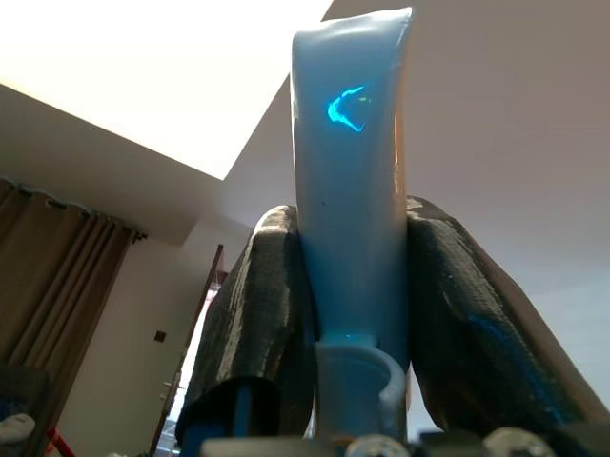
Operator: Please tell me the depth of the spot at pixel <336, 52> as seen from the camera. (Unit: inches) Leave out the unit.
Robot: 2.8
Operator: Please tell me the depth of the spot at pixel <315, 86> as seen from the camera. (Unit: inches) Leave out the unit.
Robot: 2.9
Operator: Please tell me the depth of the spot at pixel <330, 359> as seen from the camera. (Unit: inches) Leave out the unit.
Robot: 2.8
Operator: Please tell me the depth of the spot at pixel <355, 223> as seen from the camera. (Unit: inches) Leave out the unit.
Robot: 2.8
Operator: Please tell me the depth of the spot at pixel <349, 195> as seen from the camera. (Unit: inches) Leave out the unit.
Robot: 2.8
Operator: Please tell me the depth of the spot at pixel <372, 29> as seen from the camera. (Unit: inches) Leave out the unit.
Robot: 2.8
